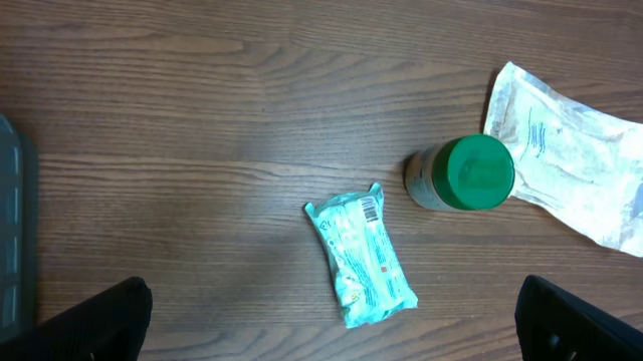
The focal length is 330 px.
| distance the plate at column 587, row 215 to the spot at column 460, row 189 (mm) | not visible |
| the spot at column 425, row 142 depth (mm) | 361 |
| pixel of the teal snack packet | column 363, row 258 |
